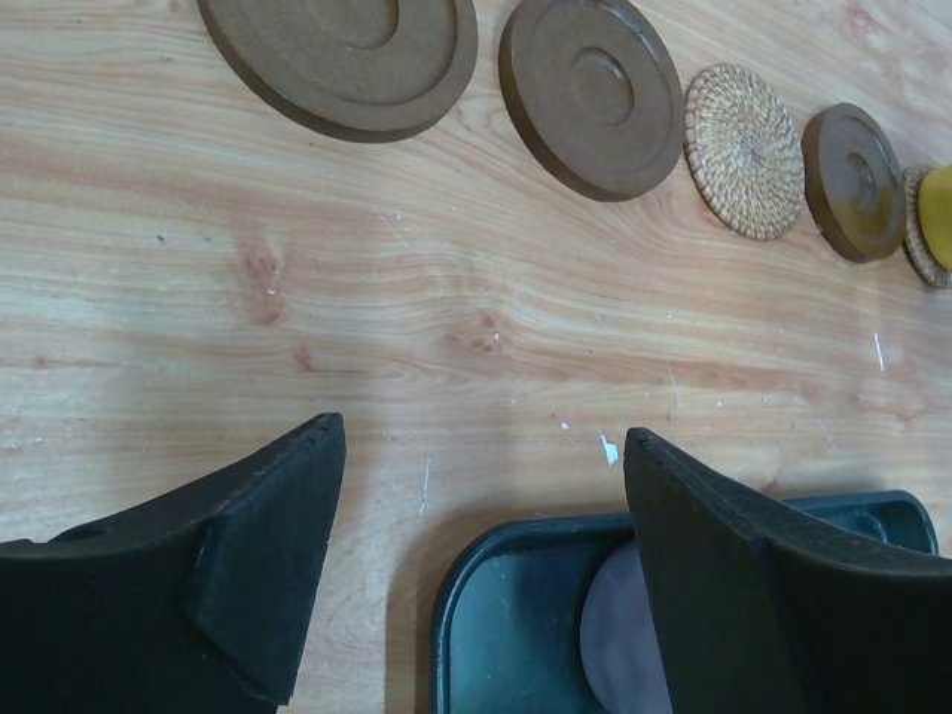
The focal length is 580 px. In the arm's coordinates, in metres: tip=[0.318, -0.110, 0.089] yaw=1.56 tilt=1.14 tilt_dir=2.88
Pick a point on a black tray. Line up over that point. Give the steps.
Black tray: at (510, 601)
Going straight down, the gripper lands at: (382, 447)
Gap right in the picture ≈ 0.058 m
Gap up in the picture ≈ -0.059 m
Picture right, in the arm's axes = (cos(yaw), sin(yaw)) = (cos(1.56), sin(1.56)) = (0.011, 1.000)
Picture up, in the arm's axes = (-sin(yaw), cos(yaw)) = (-1.000, 0.011)
Move = gap right × picture right + gap up × picture up = 0.058 × (0.011, 1.000) + (-0.059) × (-1.000, 0.011) = (0.060, 0.057) m
New position = tip + move = (0.318, -0.110) + (0.060, 0.057) = (0.378, -0.053) m
Length of the move = √(0.060² + 0.057²) = 0.083 m
Lined up already (within 0.02 m)? 0.083 ≥ 0.02, so no
